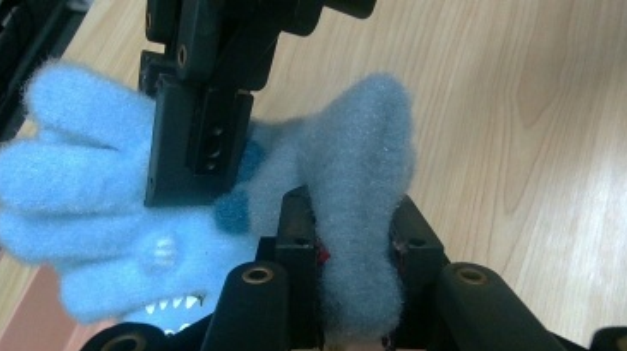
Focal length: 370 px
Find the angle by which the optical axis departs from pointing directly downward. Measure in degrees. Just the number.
30
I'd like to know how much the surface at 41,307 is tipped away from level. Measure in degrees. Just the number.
86
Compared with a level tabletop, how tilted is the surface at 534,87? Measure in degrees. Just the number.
0
